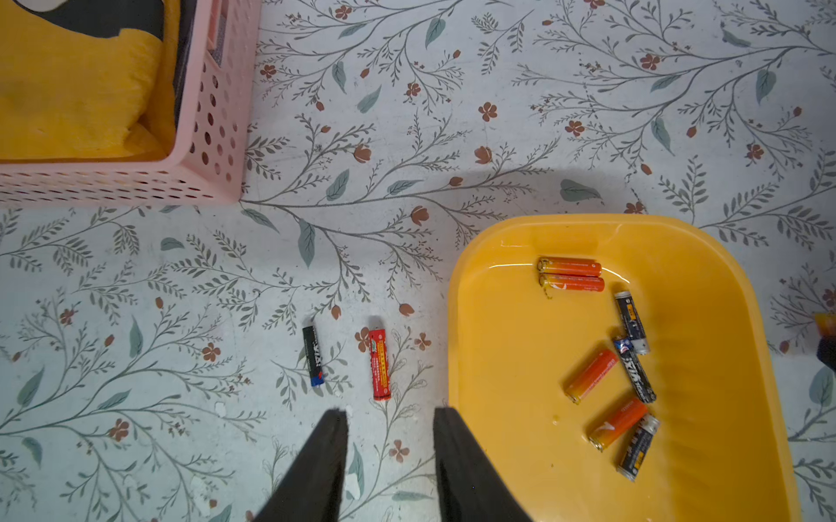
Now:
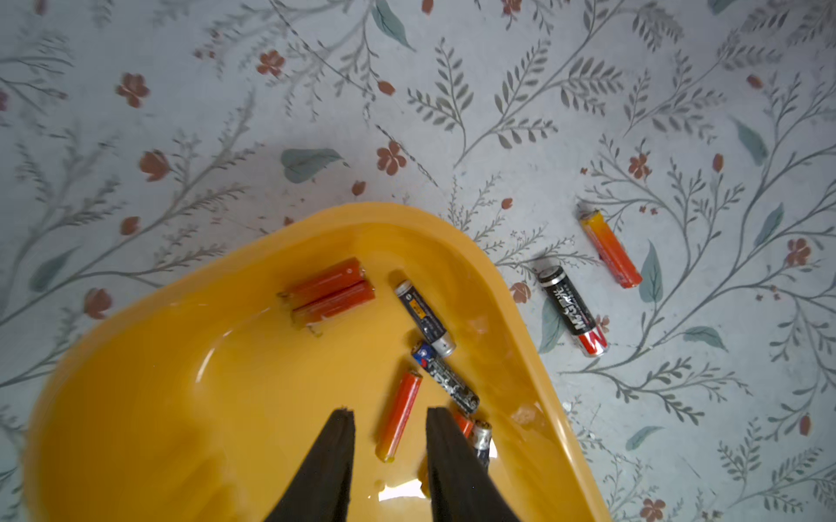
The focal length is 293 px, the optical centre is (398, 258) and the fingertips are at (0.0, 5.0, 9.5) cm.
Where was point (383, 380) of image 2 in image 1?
[583, 350]
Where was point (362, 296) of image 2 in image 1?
[596, 285]
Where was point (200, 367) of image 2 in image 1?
[472, 278]
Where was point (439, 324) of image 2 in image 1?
[642, 329]
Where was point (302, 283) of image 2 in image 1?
[556, 259]
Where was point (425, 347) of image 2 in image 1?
[625, 341]
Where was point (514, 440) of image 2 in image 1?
[678, 440]
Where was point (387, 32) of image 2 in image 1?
[657, 138]
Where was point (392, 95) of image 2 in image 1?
[648, 175]
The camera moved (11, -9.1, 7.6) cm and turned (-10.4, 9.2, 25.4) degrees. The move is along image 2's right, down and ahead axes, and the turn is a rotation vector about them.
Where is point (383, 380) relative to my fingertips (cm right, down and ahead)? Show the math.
Match in image 1: (583, 350)
Lens distortion: small
Without the rotation = (583, 350) rotated by (10.4, -9.2, -25.4) degrees = (530, 222)
Parallax in y = 222 - 380 = -158 px
Pixels from centre = 222 - 258 = -36 px
Depth = (focal length * move down - pixels from centre * move ahead) / parallax = (293 * (-9.1) - (-36) * 7.6) / (-158) = (-2666.3 - (-273.6)) / (-158) = -2392.7 / (-158) = 15.1 cm
Right of the camera ≈ -0.8 cm
Down from the camera ≈ 6.0 cm
Offset = (right, down, depth) - fingertips = (-0.8, 6.0, 15.1) - (0.0, 5.0, 9.5) = (-0.8, 1.0, 5.6) cm
Between the fingers? no
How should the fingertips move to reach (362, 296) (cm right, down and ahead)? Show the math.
Match in image 1: (596, 285)
Lens distortion: small
Without the rotation = (596, 285) rotated by (10.4, -9.2, -25.4) degrees = (521, 161)
Parallax in x = 521 - 362 = 159 px
Pixels from centre = 521 - 398 = 123 px
Depth = (focal length * move right - pixels from centre * move ahead) / parallax = (293 * 11 - 123 * 7.6) / 159 = (3223 - 934.8) / 159 = 2288.2 / 159 = 14.4 cm
Right of the camera = (x - centre x) * depth / focal length = (362 - 398) * 14.4 / 293 = -1.8 cm
Down from the camera = (y - centre y) * depth / focal length = (296 - 258) * 14.4 / 293 = 1.9 cm
Offset = (right, down, depth) - fingertips = (-1.8, 1.9, 14.4) - (0.0, 5.0, 9.5) = (-1.8, -3.1, 4.9) cm
Between the fingers? no
